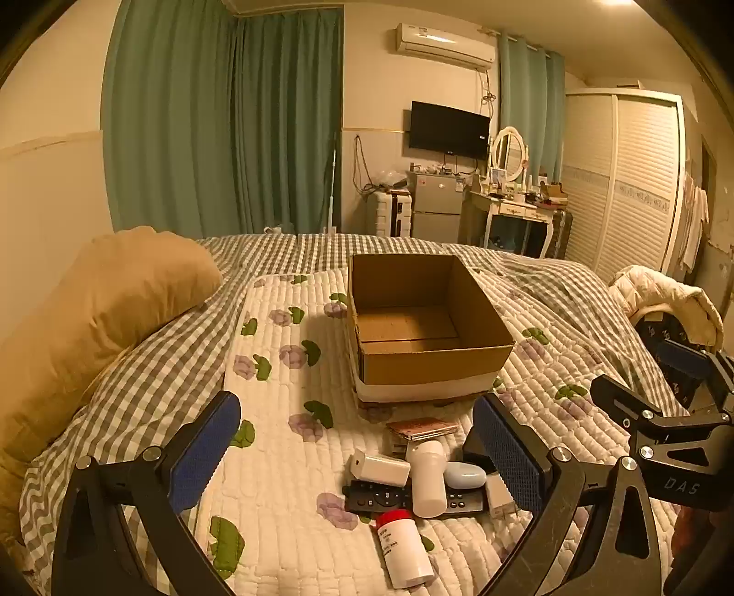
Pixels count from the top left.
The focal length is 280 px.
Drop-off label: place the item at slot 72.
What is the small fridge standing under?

The wall-mounted TV

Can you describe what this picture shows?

A gripper is held over a bed with a quilted floral cover, where an open box and a pile of small household items sit, with bedroom furniture and green curtains behind.

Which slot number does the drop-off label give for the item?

The label gives slot 72.

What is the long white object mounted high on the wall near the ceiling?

An air conditioner

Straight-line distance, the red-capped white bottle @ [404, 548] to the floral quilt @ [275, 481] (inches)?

5.1

